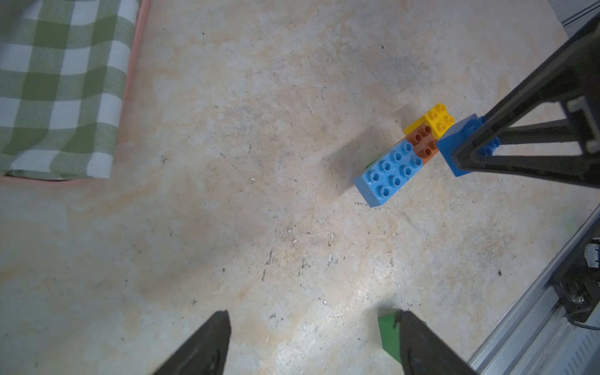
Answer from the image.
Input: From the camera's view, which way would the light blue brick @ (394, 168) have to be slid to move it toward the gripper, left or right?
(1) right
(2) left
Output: 2
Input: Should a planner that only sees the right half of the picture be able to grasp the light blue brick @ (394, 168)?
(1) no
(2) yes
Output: 2
